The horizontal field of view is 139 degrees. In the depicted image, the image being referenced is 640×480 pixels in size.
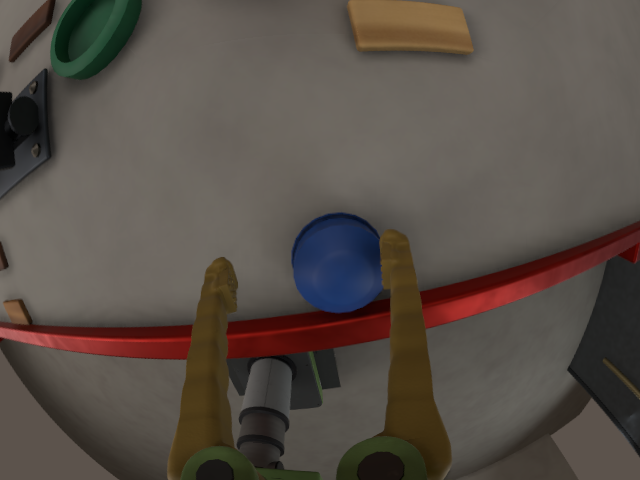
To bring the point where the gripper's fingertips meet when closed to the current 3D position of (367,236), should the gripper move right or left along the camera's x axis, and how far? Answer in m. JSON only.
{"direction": "right", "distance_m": 0.041}

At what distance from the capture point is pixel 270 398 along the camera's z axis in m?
0.712

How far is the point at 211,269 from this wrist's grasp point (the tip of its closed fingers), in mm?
62

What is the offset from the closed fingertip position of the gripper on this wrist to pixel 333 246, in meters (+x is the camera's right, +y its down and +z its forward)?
(0.018, -0.009, -0.002)

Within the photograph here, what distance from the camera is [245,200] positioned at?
0.635 feet

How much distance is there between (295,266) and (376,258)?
5.6cm

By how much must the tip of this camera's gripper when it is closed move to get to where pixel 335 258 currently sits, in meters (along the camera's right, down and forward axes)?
(0.019, -0.002, -0.005)

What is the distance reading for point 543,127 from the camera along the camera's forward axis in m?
0.178

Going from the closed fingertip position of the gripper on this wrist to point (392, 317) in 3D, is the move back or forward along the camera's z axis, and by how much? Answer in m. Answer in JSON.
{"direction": "back", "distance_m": 0.078}

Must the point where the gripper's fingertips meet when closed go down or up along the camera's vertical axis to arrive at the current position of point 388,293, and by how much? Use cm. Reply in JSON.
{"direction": "down", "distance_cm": 3.4}

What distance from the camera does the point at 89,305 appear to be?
8.67 inches

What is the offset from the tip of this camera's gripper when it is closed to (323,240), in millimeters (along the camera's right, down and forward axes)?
(11, -13, 0)

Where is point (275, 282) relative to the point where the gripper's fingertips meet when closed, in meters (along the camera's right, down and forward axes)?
(-0.028, 0.022, 0.043)

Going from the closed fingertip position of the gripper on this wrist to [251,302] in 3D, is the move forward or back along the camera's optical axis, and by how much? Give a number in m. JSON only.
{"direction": "forward", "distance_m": 0.049}

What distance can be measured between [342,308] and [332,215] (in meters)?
0.069

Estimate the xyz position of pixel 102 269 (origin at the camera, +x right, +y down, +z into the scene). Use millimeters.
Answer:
(-226, 31, 207)

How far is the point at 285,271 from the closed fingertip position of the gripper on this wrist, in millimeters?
46

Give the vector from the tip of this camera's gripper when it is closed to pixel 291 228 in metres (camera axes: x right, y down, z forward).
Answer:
(-0.013, -0.022, 0.029)

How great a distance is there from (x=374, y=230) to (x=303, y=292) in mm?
71

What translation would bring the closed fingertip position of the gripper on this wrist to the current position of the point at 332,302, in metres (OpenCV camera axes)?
(0.018, 0.030, 0.006)
